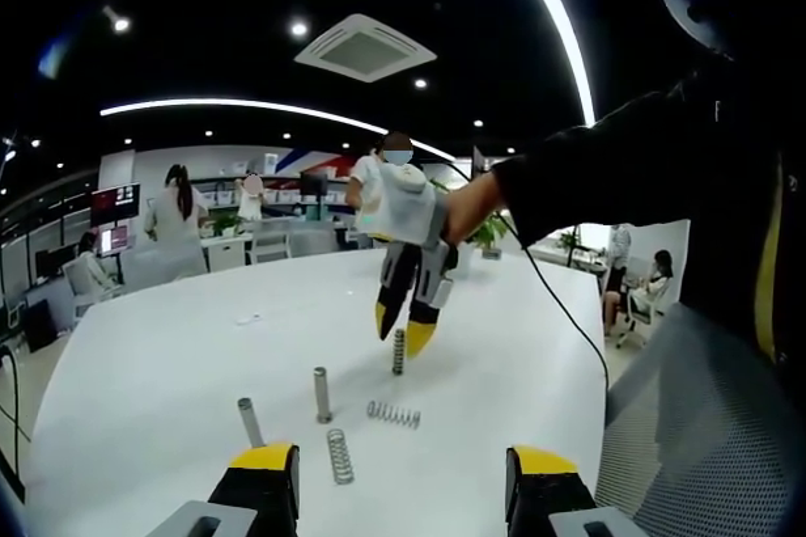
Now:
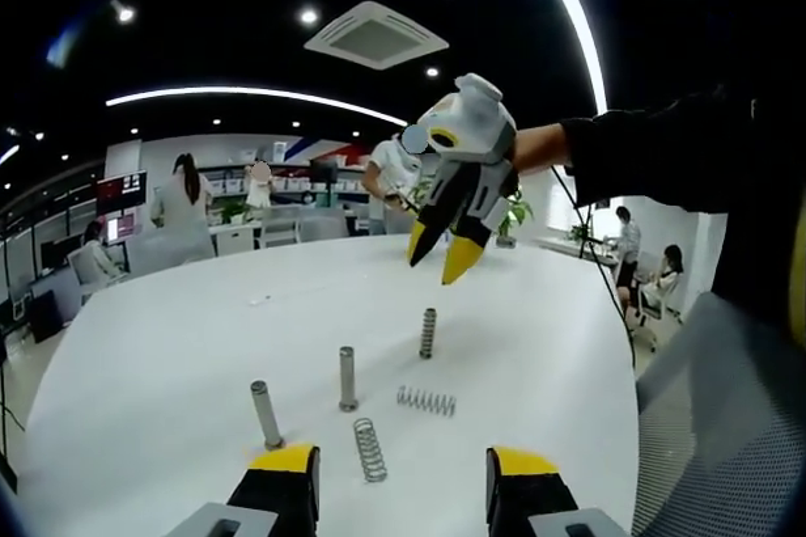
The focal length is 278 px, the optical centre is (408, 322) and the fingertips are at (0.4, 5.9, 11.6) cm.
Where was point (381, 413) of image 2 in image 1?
[352, 425]
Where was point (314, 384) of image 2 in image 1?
[297, 392]
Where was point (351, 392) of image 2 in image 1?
[326, 406]
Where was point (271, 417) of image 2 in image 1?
[256, 429]
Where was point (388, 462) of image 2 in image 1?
[356, 467]
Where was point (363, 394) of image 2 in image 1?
[337, 408]
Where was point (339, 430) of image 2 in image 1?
[315, 439]
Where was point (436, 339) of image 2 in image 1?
[406, 358]
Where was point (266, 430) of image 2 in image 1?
[252, 440]
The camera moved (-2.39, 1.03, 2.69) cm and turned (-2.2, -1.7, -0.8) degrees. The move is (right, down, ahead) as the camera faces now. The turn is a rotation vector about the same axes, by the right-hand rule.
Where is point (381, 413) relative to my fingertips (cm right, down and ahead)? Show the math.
In image 1: (352, 425)
Lens distortion: too large to triangulate
Depth ≈ 23.2 cm
Right of the camera ≈ -2.3 cm
Down from the camera ≈ 7.9 cm
Offset = (right, down, depth) − fingertips = (-2.3, 7.9, 23.2) − (0.4, 5.9, 11.6) = (-2.7, 2.0, 11.6) cm
Would closing now pinch that exact spot? no
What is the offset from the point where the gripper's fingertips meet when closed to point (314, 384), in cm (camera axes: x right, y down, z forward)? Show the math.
In image 1: (297, 392)
Lens distortion: small
Without the rotation = (297, 392) rotated by (2.2, 1.7, 0.8) degrees = (306, 379)
Shift in x = 306 − 314 = -8 px, too small to triangulate
Depth ≈ 25.9 cm
Right of the camera ≈ -9.2 cm
Down from the camera ≈ 6.1 cm
Offset = (right, down, depth) − fingertips = (-9.2, 6.1, 25.9) − (0.4, 5.9, 11.6) = (-9.6, 0.2, 14.3) cm
Would closing now pinch that exact spot? no
